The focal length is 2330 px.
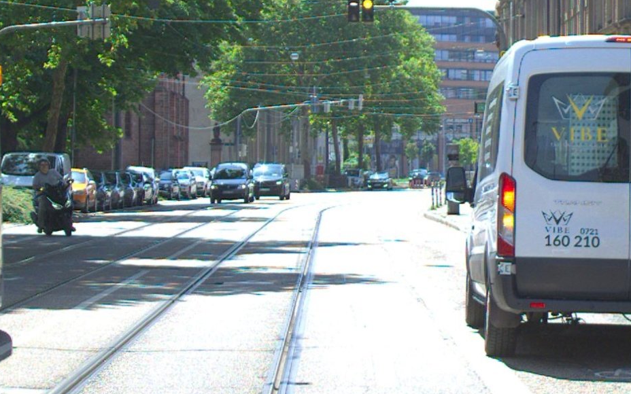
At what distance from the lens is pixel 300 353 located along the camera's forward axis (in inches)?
764

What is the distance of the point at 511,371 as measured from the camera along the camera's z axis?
683 inches

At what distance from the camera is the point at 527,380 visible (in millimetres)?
16660

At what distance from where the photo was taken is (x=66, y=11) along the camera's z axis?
70.2 metres

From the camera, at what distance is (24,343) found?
19658mm

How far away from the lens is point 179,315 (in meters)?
24.4
